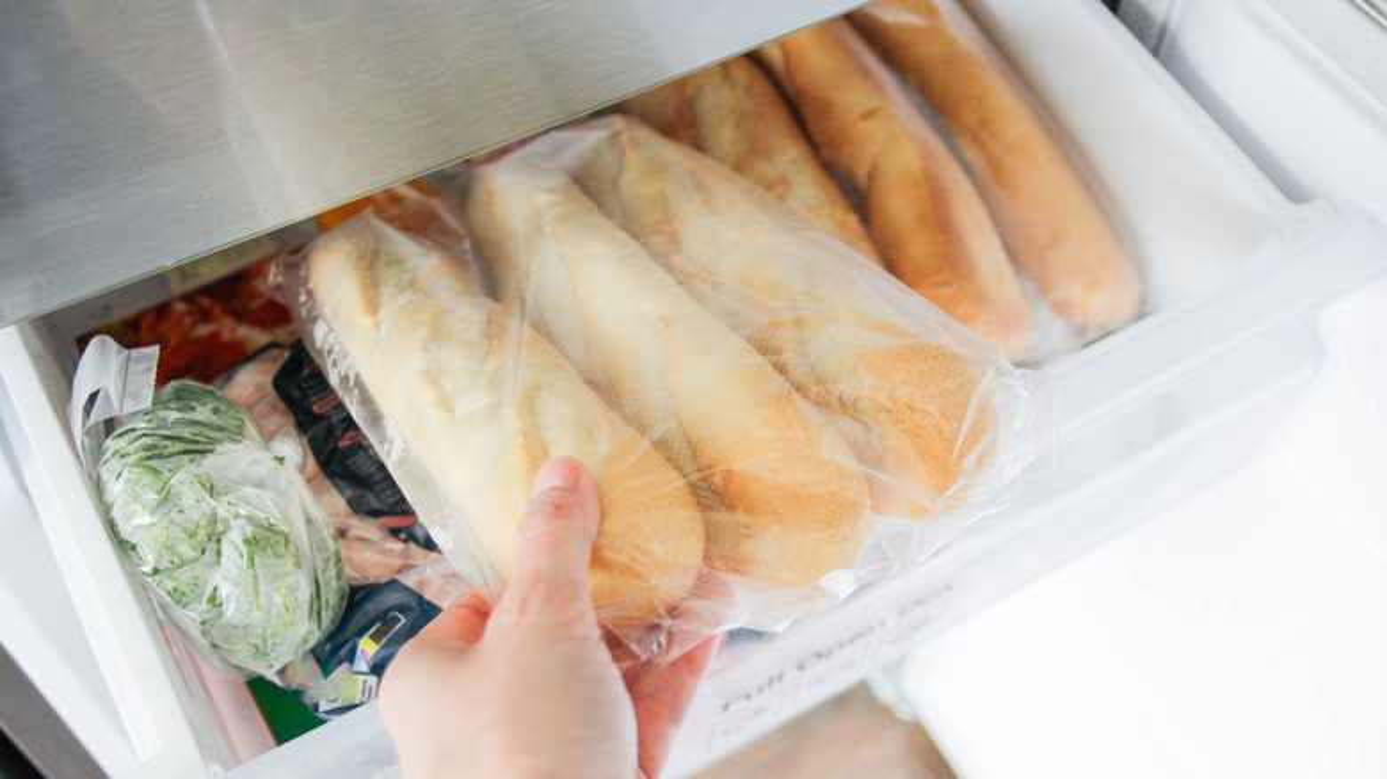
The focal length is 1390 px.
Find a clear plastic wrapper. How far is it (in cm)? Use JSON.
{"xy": [662, 379], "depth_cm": 51.8}
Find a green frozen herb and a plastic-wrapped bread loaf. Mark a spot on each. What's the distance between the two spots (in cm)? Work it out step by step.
Green frozen herb: at (223, 529), depth ≈ 51.9 cm
Plastic-wrapped bread loaf: at (804, 313), depth ≈ 52.8 cm
Offset across the image ≈ 23.2 cm
Depth offset = 52.8 − 51.9 = 0.9 cm
Total distance = √(offset across the image² + depth offset²) = √(23.2² + 0.9²) = 23.2 cm
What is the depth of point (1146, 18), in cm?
64.3
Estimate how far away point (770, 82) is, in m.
0.635
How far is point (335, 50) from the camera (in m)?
0.401
